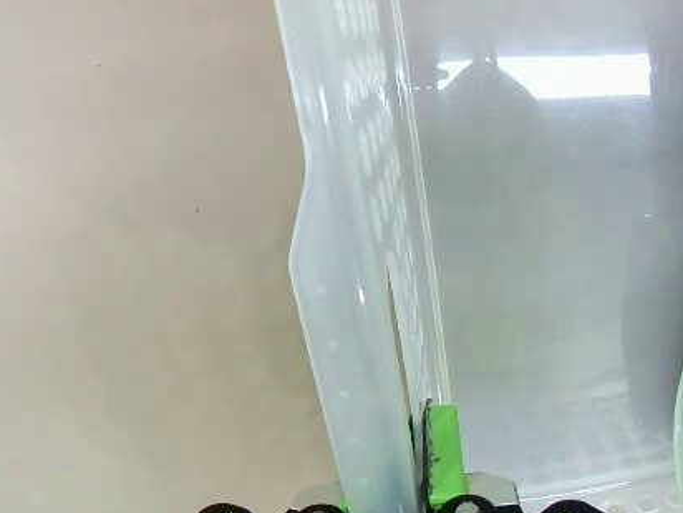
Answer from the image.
The distance from the camera to the basket near x=358, y=352 is 10.3 centimeters.
From where the picture was taken, pixel x=50, y=117 is about 16.3 centimeters away.
Pixel x=98, y=160 appears at a camera distance of 16.7 centimeters.
From where the picture was taken, pixel x=55, y=304 is about 18.1 centimeters away.
Between pixel x=481, y=457 and pixel x=494, y=17, the nearer to the camera turns out to be pixel x=494, y=17.
